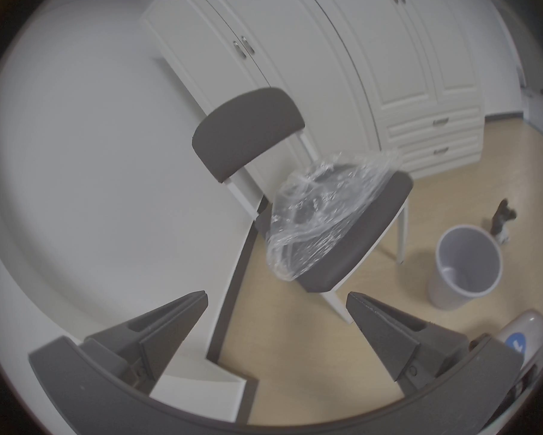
Q: I need to know which is nearer the camera, point column 372, row 170 or point column 257, row 255.
A: point column 372, row 170
Q: What's the distance to point column 204, row 332 from the camera position? Measure in inches.
A: 25.6 inches
Q: I want to know how far point column 337, row 198 is from point column 204, row 332. Measure in inches.
A: 34.3 inches
Q: Identify whichever of point column 395, row 195 and point column 316, row 319 lies farther from the camera.
A: point column 316, row 319
Q: i need the depth for point column 337, row 198
Measure in inches.
A: 12.2 inches
